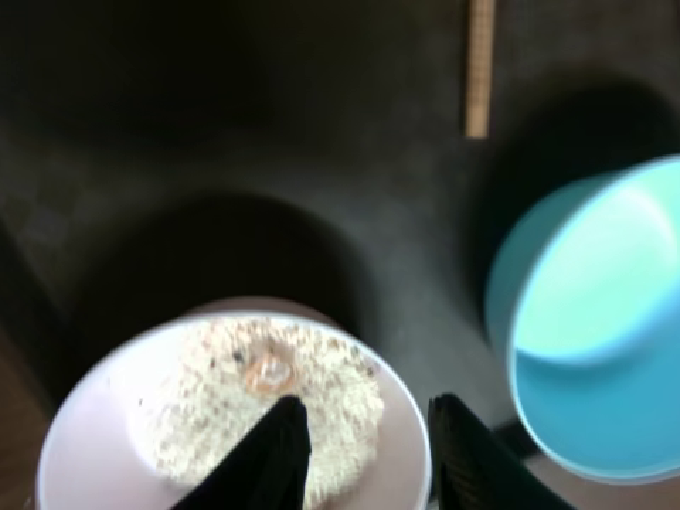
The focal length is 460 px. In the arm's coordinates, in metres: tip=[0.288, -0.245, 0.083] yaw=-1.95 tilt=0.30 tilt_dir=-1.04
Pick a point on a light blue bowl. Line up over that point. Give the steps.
Light blue bowl: at (650, 289)
Spot straight below the gripper: (318, 293)
Gap right in the image ≈ 0.143 m
Gap up in the image ≈ -0.002 m
Image right, in the arm's axes = (cos(yaw), sin(yaw)) = (cos(-1.95), sin(-1.95)) = (-0.370, -0.929)
Image up, in the arm's axes = (-sin(yaw), cos(yaw)) = (0.929, -0.370)
Move = gap right × image right + gap up × image up = 0.143 × (-0.370, -0.929) + (-0.002) × (0.929, -0.370) = (-0.055, -0.132) m
Goal = tip + move = (0.288, -0.245) + (-0.055, -0.132) = (0.233, -0.377) m
Length of the move = √((-0.055)² + (-0.132)²) = 0.143 m
Lined up already (within 0.02 m)? 0.143 ≥ 0.02, so no
